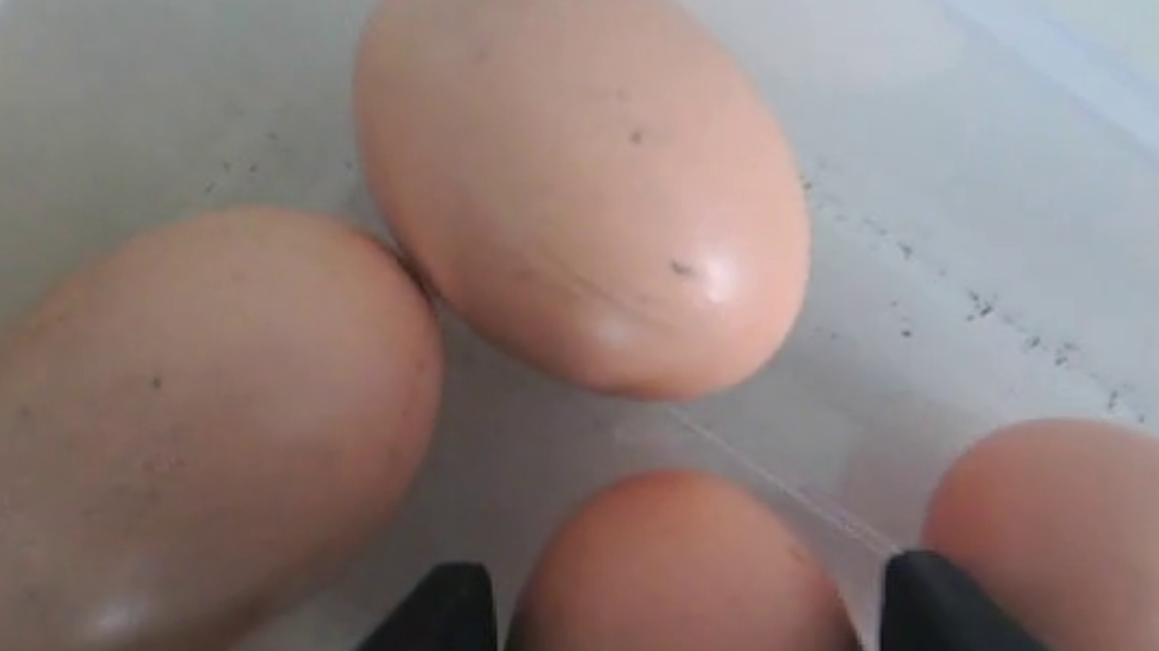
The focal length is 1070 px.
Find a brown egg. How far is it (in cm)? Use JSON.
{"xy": [576, 161], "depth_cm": 10.3}
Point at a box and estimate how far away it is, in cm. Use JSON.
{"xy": [1038, 244], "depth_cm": 16.0}
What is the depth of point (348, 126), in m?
0.145
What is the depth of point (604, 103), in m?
0.104
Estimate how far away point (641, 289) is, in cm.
10.4
